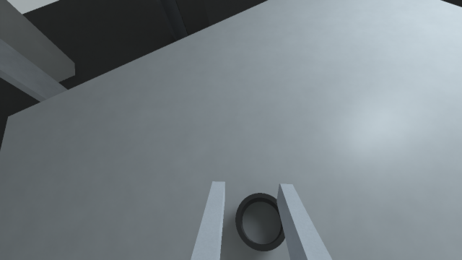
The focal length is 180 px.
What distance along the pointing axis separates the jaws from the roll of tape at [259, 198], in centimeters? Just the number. 18.8
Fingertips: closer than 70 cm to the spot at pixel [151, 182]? yes
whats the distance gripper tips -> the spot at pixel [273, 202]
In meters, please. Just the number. 0.258
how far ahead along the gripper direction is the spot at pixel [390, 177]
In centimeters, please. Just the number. 22.8
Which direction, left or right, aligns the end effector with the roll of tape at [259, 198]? right
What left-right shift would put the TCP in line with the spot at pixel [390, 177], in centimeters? 30.6 right
